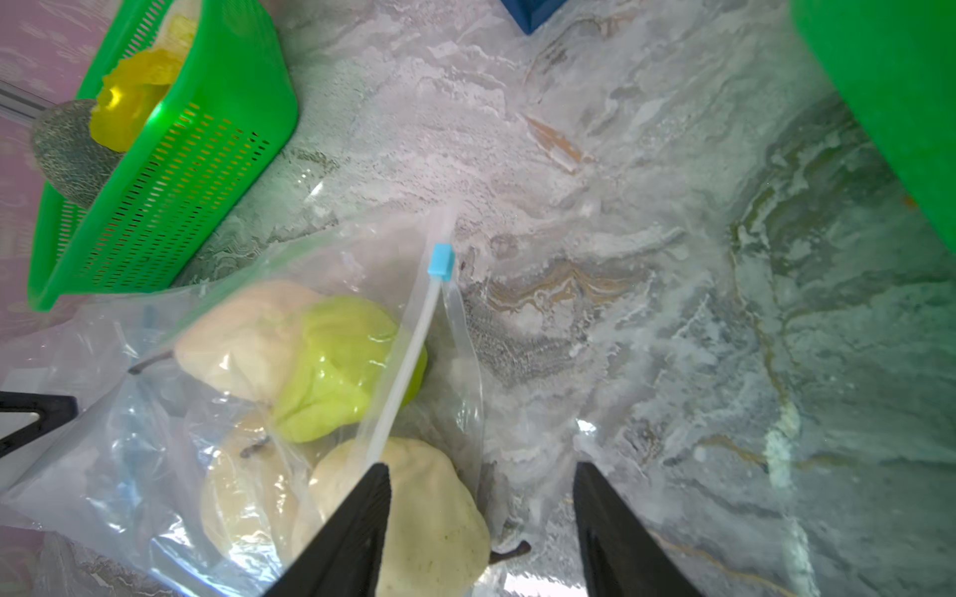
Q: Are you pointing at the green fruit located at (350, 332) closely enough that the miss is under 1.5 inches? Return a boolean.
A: False
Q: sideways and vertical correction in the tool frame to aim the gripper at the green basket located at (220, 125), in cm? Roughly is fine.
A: It's 22 centimeters left and 8 centimeters up.
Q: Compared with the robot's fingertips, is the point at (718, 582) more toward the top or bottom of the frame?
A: The point at (718, 582) is closer to the bottom edge than the robot's fingertips.
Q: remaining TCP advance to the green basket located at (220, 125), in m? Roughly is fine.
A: Approx. 0.25 meters.
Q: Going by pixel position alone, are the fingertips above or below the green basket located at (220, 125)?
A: The fingertips appear below the green basket located at (220, 125) in the image.
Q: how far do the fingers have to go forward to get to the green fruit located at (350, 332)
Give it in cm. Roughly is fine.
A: Close to 9 centimeters.
